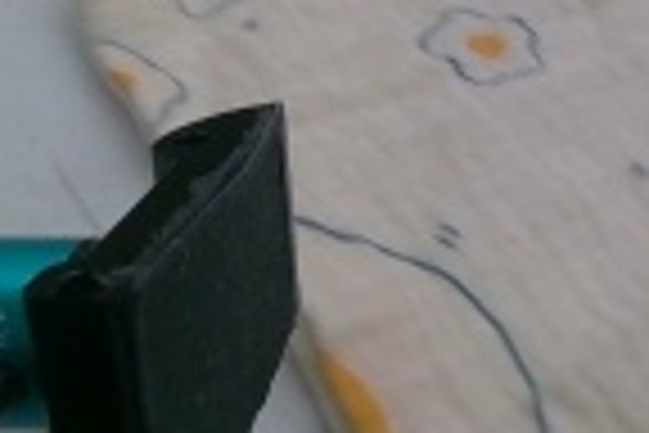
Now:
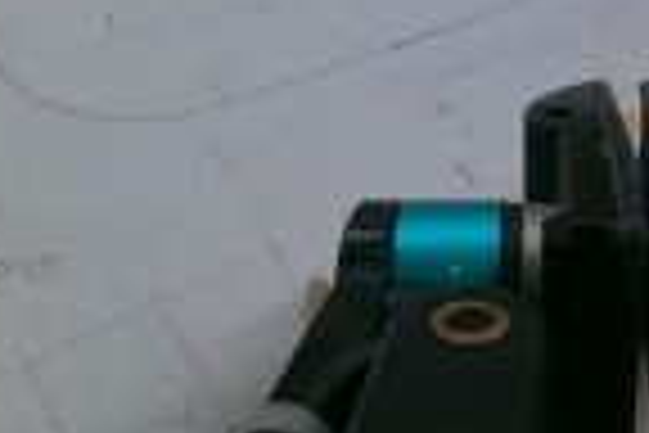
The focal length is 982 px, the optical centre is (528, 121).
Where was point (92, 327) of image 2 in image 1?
out of view
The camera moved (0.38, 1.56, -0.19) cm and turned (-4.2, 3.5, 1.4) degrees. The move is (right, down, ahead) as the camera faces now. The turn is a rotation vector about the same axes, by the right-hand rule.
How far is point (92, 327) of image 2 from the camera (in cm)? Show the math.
Same point in image 1: out of view, so can't triangulate
Estimated depth ≈ 14.7 cm
